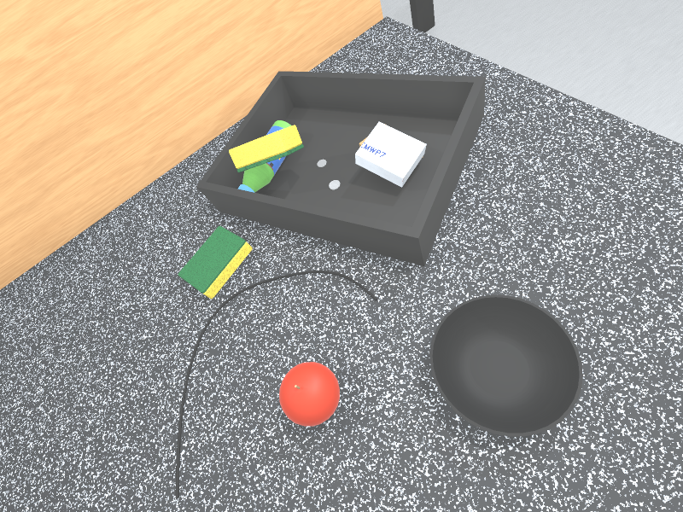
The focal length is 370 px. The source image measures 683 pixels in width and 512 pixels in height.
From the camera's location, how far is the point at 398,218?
0.567 meters

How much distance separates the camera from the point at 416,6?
1.964 meters

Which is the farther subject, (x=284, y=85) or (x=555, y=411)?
(x=284, y=85)

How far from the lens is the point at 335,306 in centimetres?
52.7

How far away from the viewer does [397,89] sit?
2.081 ft

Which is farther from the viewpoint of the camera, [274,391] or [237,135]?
[237,135]

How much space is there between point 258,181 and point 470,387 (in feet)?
1.545

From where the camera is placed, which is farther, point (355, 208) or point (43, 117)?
point (43, 117)

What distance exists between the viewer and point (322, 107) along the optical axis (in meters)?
0.753

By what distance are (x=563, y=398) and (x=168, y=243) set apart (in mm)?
658

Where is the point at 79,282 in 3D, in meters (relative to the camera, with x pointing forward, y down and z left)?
(0.710, 0.052, 0.505)

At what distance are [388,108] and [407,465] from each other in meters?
0.575

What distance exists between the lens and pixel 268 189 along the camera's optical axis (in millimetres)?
682

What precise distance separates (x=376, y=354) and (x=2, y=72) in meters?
0.732

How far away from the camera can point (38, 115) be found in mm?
650

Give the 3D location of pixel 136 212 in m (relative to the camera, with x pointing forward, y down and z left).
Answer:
(0.767, -0.090, 0.428)

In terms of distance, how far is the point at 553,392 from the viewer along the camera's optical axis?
38.4 cm
